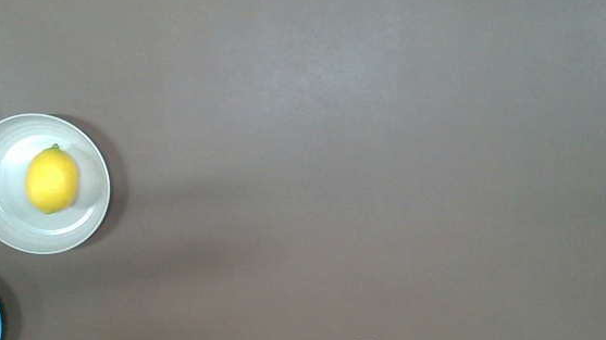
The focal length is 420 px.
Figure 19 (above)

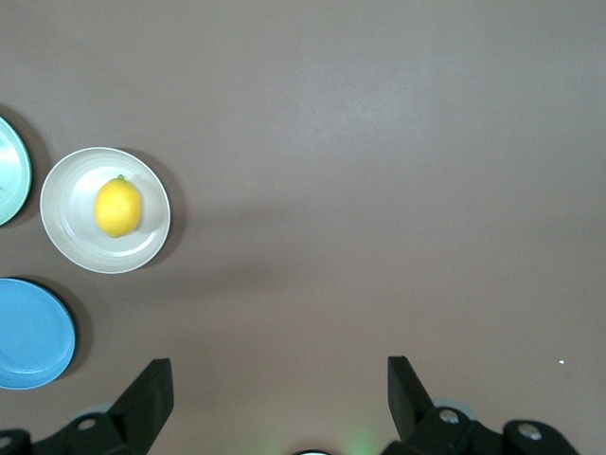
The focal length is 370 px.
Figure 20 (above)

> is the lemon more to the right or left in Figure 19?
left
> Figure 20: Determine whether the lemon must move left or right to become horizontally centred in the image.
right
